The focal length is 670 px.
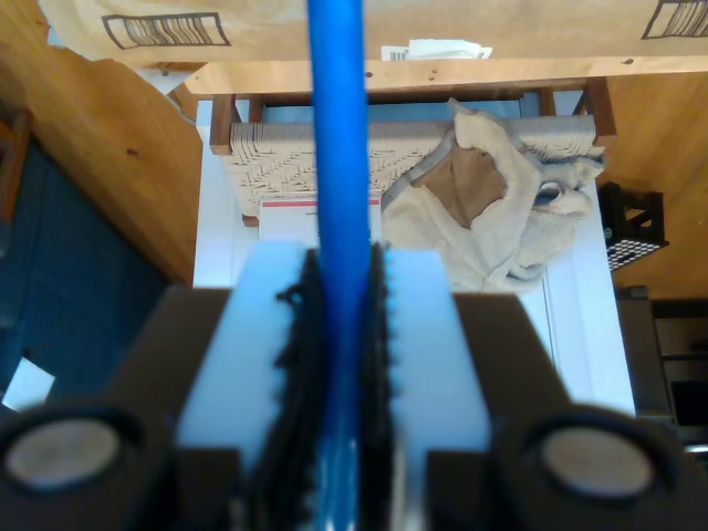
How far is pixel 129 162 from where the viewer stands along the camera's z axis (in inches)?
92.11

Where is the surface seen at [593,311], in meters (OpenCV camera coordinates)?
(0.628, 0.131, 1.838)

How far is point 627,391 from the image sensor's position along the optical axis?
69.53 inches

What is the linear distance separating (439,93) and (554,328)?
0.694 meters

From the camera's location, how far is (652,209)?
2.348m

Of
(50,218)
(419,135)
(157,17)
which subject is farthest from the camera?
(50,218)

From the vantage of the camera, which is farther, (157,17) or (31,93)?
(31,93)

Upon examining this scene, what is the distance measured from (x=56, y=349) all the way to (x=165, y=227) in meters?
0.771

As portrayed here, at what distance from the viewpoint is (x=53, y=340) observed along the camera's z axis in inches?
85.92

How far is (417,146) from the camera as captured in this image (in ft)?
5.376

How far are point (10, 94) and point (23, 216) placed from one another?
0.367 meters

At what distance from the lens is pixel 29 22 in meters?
1.708

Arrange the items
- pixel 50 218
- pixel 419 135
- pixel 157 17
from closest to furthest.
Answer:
1. pixel 157 17
2. pixel 419 135
3. pixel 50 218

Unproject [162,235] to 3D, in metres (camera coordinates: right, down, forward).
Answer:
(-0.851, -0.120, 2.876)

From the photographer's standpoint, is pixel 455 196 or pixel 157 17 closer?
pixel 157 17

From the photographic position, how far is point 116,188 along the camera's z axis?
2514mm

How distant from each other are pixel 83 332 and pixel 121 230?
57.9 cm

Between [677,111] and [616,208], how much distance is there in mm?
375

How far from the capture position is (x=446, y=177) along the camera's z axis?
1737 millimetres

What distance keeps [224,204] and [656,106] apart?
4.195 feet

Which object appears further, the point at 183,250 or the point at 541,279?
the point at 183,250

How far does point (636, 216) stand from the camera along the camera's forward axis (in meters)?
2.341

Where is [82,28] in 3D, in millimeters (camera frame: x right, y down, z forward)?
(-163, -137, 397)
